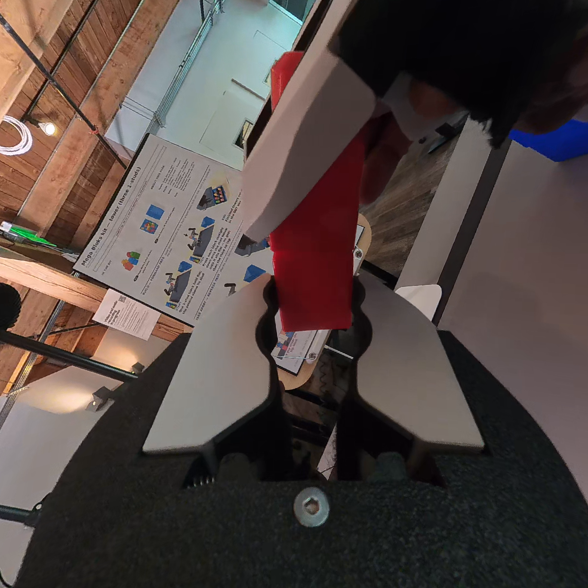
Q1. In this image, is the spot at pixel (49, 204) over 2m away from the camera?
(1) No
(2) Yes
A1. 2

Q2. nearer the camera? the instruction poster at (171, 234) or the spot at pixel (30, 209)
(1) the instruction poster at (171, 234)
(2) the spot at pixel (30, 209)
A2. 1

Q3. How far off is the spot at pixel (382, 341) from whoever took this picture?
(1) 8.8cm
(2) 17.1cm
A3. 1

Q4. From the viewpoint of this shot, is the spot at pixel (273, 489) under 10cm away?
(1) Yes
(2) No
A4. 1

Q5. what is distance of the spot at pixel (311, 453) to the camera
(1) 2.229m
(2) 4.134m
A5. 1

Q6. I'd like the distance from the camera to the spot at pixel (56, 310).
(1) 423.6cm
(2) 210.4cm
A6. 1

